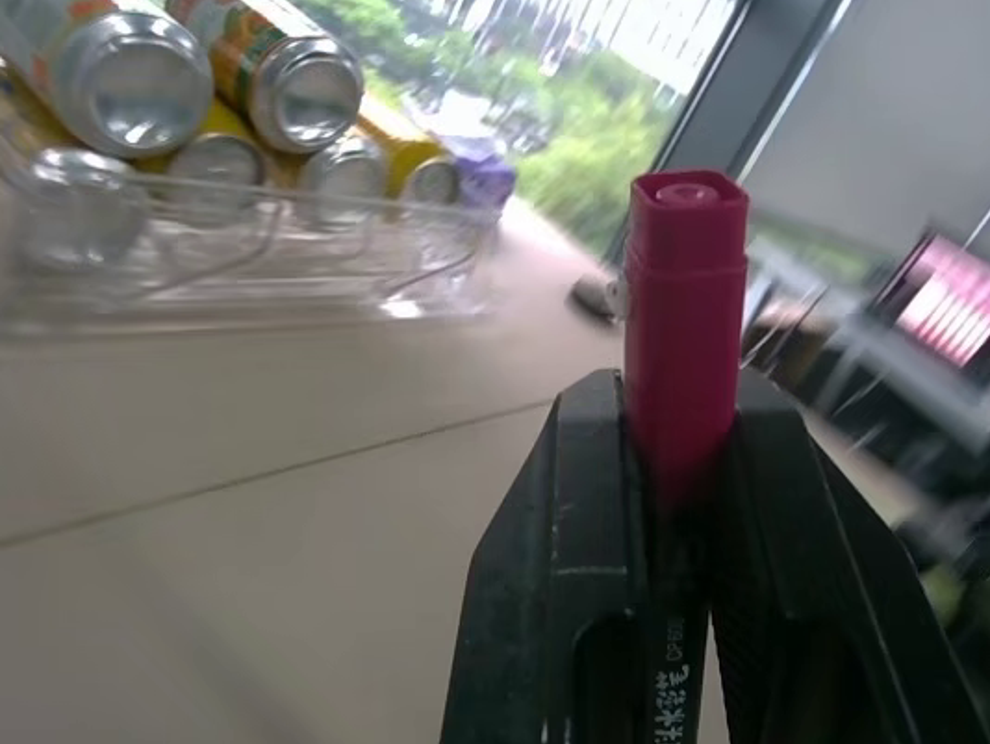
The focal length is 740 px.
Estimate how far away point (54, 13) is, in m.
0.28
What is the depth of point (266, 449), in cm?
30.6
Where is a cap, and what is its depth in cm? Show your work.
Position in the image: (685, 325)
Endpoints: (680, 502), (688, 171)
Size in the image = sqrt((688 - 680)^2 + (502 - 171)^2) = 331 px
Real size: about 3.3 cm
Depth = focal length * real size / size in the image = 740 * 3.3 / 331 = 7.4 cm
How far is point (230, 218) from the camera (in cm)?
33.4
